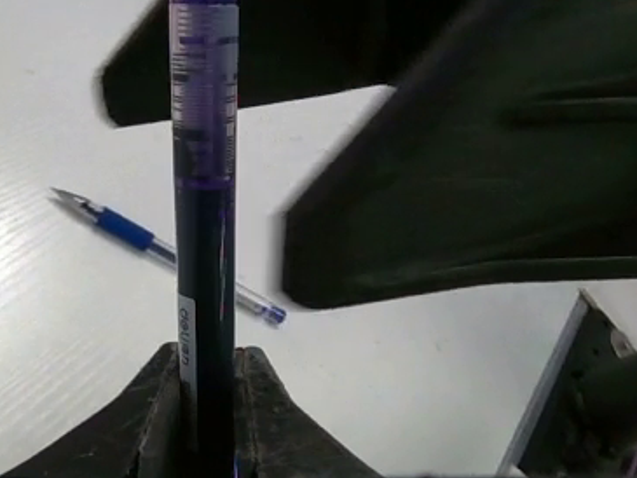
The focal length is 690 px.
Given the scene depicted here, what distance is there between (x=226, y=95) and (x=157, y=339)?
0.242 metres

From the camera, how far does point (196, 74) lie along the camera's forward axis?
9.5 cm

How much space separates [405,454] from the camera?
1.270ft

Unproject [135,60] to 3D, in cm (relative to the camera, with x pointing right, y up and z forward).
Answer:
(-4.0, 3.9, 14.7)

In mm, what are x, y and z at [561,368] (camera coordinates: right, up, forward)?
(175, -95, 512)

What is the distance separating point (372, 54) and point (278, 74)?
2.7 cm

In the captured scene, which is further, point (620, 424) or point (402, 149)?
point (620, 424)

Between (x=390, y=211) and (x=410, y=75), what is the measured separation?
0.67 inches

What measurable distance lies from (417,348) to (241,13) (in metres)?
0.313

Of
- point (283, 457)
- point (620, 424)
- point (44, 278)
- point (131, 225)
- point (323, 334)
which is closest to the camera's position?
point (283, 457)

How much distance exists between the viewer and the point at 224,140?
0.325 ft

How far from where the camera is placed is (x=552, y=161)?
0.095 meters

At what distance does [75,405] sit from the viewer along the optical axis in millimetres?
279

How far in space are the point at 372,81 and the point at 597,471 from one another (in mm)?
392

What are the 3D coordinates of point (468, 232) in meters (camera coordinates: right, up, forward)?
(0.020, 0.001, 0.094)

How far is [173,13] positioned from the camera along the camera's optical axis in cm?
9.5

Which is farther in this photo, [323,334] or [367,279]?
[323,334]

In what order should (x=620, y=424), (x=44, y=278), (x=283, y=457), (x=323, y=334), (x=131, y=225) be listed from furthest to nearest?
(x=620, y=424), (x=323, y=334), (x=131, y=225), (x=44, y=278), (x=283, y=457)

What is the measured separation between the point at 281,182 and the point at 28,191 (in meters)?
0.162

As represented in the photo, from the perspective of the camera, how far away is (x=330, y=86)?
0.588 feet

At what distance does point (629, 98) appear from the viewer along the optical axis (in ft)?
0.314

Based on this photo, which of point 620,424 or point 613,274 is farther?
point 620,424

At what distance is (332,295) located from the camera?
8.7 cm
